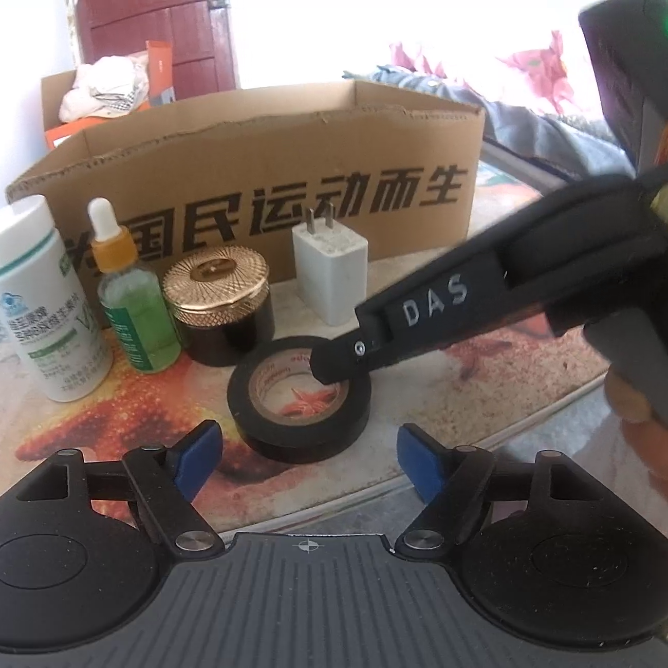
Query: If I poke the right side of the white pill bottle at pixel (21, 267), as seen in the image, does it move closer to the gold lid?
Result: No
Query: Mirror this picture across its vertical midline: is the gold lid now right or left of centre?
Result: Right
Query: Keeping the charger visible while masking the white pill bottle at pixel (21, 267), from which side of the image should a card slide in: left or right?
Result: Left
